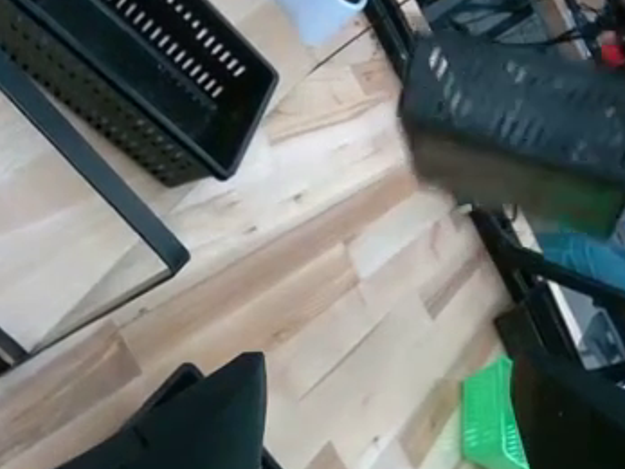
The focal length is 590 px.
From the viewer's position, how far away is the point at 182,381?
0.34 m

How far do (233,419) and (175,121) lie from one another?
1.235 feet

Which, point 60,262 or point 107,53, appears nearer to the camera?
point 60,262

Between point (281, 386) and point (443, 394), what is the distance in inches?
9.20

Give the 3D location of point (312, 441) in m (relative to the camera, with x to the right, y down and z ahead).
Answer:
(0.000, 0.165, 0.457)

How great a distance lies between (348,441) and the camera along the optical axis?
48.6 cm

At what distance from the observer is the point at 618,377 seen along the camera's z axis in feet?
2.58

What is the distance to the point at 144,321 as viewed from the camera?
0.39 metres

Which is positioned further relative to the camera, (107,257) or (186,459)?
(107,257)

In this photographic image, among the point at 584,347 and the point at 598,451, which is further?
the point at 584,347

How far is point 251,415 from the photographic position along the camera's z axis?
91 millimetres

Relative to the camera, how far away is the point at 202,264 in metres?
0.45

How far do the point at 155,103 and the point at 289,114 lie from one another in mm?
194

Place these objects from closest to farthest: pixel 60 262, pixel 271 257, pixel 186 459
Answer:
1. pixel 186 459
2. pixel 60 262
3. pixel 271 257

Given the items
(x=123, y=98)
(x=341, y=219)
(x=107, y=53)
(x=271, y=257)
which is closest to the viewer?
(x=123, y=98)

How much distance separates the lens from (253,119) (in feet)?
1.36

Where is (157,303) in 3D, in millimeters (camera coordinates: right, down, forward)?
(-106, 48, 404)

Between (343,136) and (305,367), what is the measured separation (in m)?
0.28

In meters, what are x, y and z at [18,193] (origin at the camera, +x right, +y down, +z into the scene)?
(-0.157, -0.021, 0.318)

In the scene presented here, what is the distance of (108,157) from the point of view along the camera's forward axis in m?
0.40

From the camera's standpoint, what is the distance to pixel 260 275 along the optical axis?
1.593ft

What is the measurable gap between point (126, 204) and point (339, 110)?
494mm

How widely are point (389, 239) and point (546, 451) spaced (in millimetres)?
565
